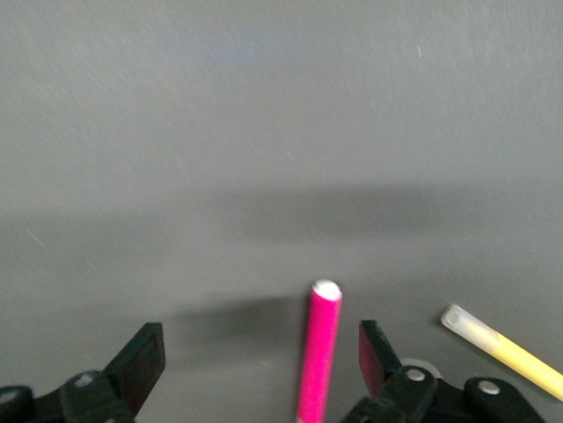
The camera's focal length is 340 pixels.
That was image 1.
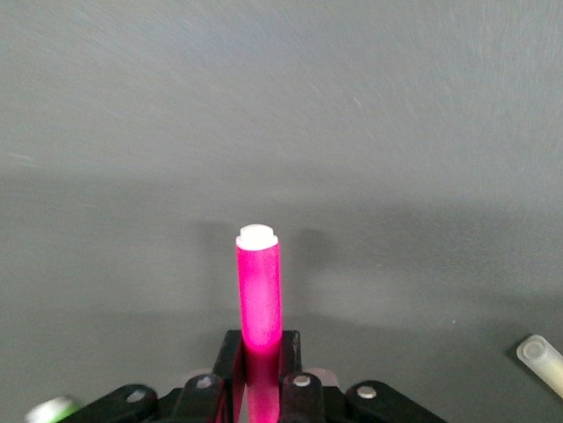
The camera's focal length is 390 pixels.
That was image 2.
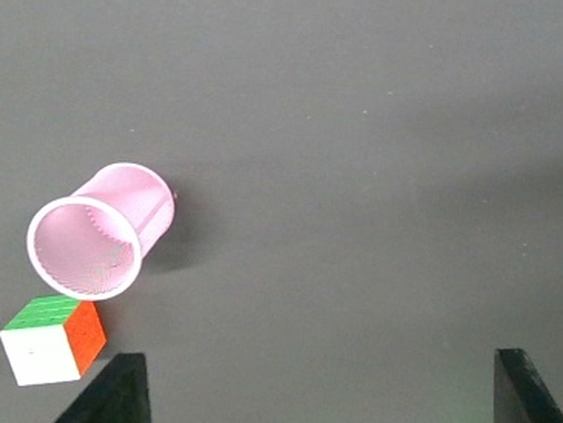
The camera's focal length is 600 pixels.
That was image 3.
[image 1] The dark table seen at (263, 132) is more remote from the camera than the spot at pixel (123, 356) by 0.062 metres.
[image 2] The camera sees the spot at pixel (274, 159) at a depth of 0.167 metres.
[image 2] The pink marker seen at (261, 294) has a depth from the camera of 0.127 metres.
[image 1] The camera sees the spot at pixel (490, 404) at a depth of 0.090 metres.
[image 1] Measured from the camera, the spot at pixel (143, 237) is 0.192 metres away.
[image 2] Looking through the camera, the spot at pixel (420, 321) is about 0.181 metres away.
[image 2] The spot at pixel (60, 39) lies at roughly 0.159 metres from the camera.
